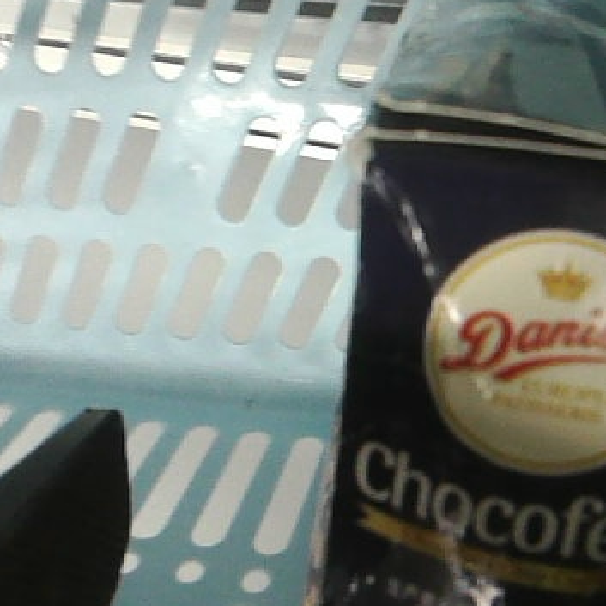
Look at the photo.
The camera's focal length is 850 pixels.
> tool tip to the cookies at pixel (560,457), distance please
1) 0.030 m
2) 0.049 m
2
